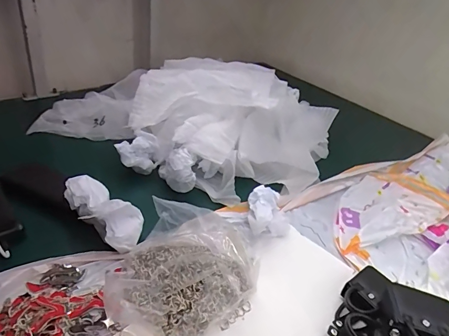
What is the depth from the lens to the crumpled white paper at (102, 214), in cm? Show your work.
Edge pixels: (65, 184), (139, 237)
Physical size parallel to the image plane ≈ 14.2 cm
Size in pixels = sqrt((139 - 65)^2 + (237 - 184)^2) = 91 px
Focal length ≈ 350 px
Distance = focal length * physical size / size in pixels = 350 * 14.2 / 91 = 54.6 cm
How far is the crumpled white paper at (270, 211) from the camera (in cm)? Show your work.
Edge pixels: (262, 184), (262, 233)
Physical size parallel to the image plane ≈ 8.2 cm
Size in pixels = 233 - 184 = 49 px
Distance = focal length * physical size / size in pixels = 350 * 8.2 / 49 = 58.6 cm
